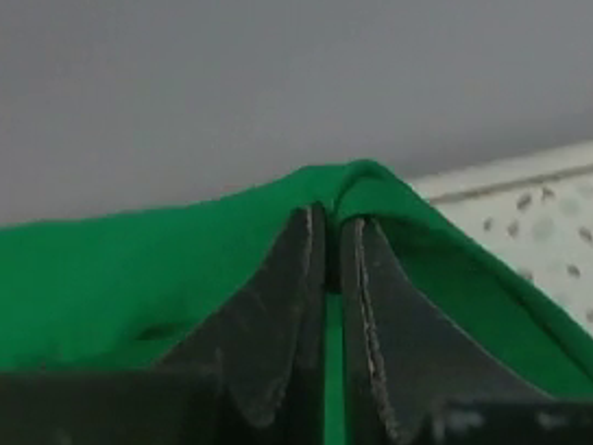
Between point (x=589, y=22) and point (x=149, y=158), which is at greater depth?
Point (x=149, y=158)

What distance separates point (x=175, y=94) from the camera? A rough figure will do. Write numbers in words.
Twenty-four inches

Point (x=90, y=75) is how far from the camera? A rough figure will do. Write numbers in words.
Twenty-three inches

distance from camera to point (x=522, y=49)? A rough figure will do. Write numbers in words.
Twenty-two inches

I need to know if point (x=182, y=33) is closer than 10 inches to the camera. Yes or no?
No

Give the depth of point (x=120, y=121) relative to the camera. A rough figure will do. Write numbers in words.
Twenty-six inches

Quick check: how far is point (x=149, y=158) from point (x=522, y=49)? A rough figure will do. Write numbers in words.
Twelve inches

